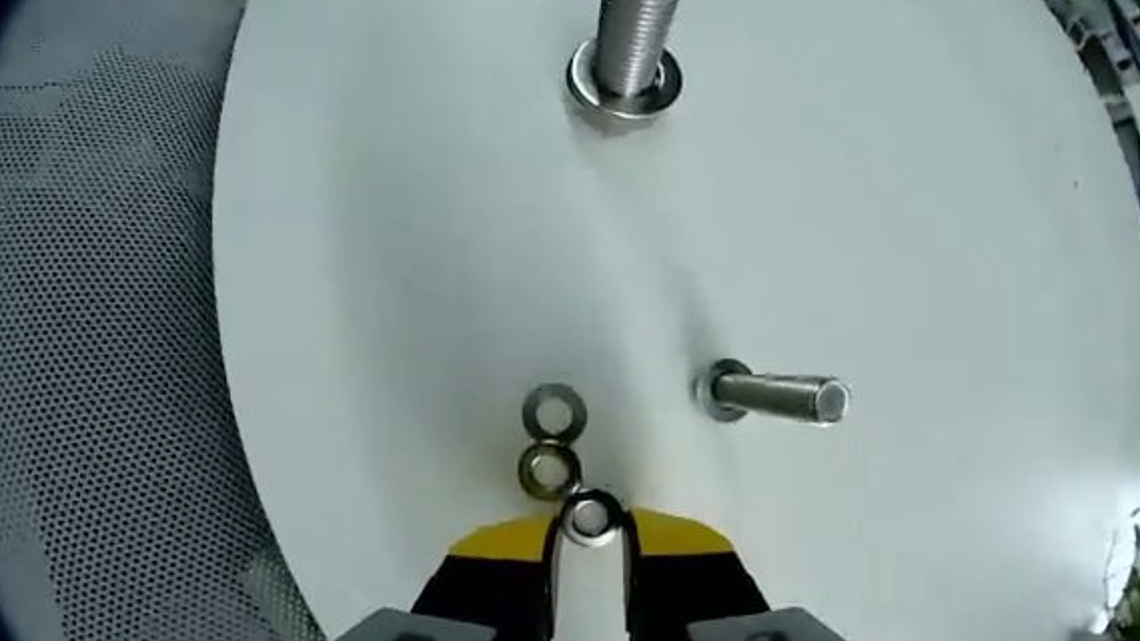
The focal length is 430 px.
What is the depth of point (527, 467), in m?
0.122
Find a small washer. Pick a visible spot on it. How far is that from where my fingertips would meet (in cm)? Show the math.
Where the fingertips would meet: pixel (609, 503), depth ≈ 12.8 cm
Small washer: pixel (551, 391), depth ≈ 12.5 cm
Forward = object depth − fingertip depth = 12.5 − 12.8 = -0.3 cm
Right of the fingertips ≈ -1.8 cm
Down from the fingertips ≈ -3.7 cm
Straight-line distance = √(forward² + right² + down²) = √((-0.3)² + (-1.8)² + (-3.7)²) = 4.1 cm
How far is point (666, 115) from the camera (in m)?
0.134
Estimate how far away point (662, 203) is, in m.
0.131
